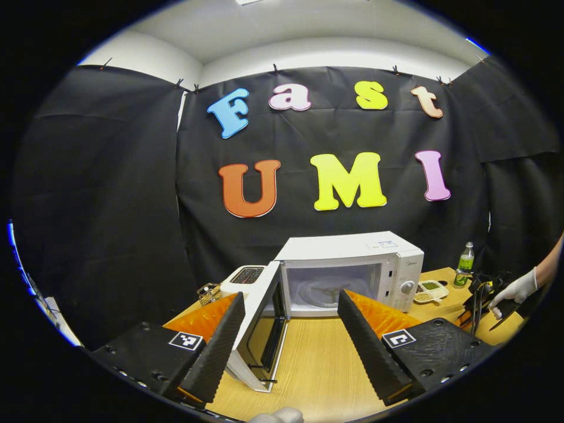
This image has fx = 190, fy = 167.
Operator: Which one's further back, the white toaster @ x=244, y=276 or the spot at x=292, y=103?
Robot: spot at x=292, y=103
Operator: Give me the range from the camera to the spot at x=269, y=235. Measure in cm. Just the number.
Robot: 86.7
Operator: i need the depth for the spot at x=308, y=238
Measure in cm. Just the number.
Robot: 67.2
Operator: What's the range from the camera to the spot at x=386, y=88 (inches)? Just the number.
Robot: 29.9
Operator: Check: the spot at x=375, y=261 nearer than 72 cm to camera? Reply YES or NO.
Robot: YES
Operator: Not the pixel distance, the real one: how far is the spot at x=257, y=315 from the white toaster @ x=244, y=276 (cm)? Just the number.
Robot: 31.0
